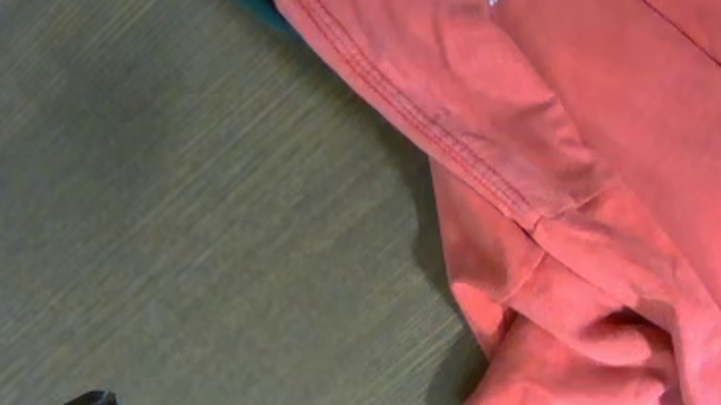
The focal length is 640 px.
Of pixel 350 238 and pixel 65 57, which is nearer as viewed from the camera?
pixel 350 238

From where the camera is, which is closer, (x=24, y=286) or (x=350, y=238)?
(x=350, y=238)

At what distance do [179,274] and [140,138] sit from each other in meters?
0.068

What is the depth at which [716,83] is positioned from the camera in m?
0.233

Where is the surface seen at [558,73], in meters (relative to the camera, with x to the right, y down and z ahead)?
(0.078, -0.050, 0.243)

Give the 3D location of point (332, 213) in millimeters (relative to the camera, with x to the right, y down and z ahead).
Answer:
(-12, 5, 302)

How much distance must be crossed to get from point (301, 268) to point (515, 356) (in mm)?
106

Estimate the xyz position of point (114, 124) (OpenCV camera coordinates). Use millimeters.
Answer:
(-117, -38, 318)

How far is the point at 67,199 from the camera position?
322mm

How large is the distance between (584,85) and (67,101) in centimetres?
24.2

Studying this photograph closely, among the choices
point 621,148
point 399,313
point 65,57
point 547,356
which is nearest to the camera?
point 621,148

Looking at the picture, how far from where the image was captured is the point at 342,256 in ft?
0.990

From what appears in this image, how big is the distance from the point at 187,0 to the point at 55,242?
0.436 feet

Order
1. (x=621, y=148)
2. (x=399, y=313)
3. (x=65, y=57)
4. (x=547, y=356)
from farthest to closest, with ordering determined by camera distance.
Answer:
(x=65, y=57), (x=399, y=313), (x=547, y=356), (x=621, y=148)

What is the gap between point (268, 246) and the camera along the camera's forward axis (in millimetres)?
307

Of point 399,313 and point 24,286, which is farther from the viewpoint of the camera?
point 24,286

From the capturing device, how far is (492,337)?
0.914 feet

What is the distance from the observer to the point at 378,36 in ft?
0.800

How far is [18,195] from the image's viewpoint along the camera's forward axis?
32.6 centimetres

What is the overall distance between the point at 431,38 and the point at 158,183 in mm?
153

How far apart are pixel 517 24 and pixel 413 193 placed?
0.300 ft

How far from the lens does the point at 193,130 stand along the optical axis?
31.3 centimetres

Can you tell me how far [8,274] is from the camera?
326 millimetres
